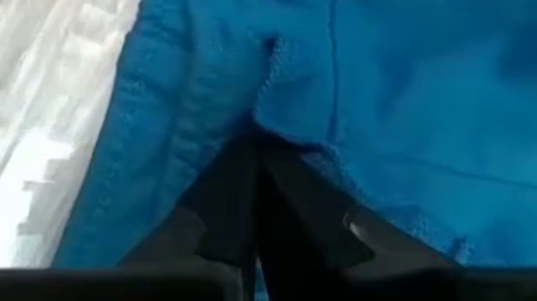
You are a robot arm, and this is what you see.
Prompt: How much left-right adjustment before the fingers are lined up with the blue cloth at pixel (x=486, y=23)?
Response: 0.059 m to the right.

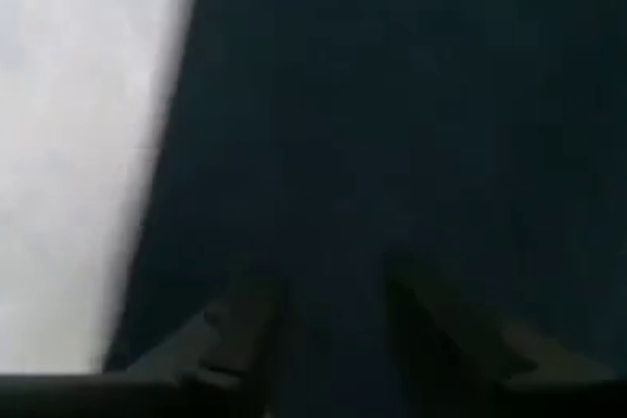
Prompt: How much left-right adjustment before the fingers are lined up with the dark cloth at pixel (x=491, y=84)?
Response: 0.076 m to the right.

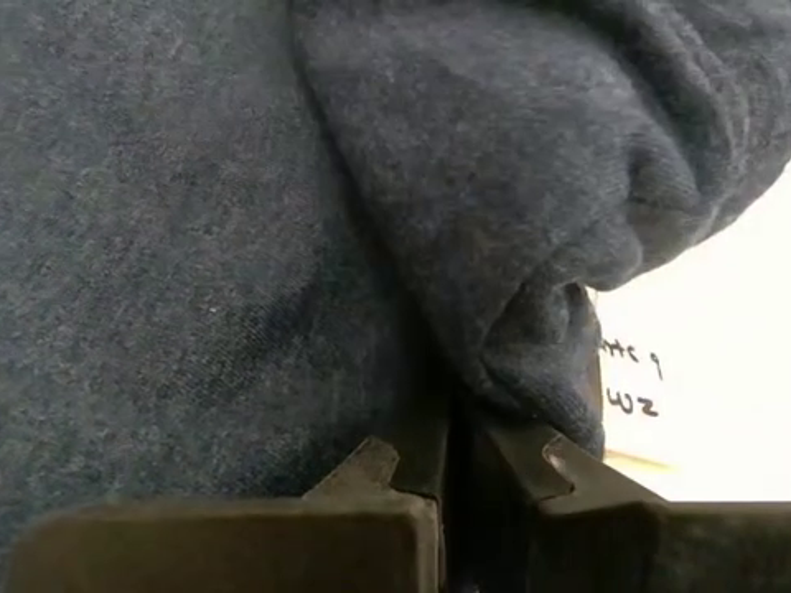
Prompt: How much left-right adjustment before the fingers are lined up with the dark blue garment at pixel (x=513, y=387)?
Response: 0.008 m to the right.

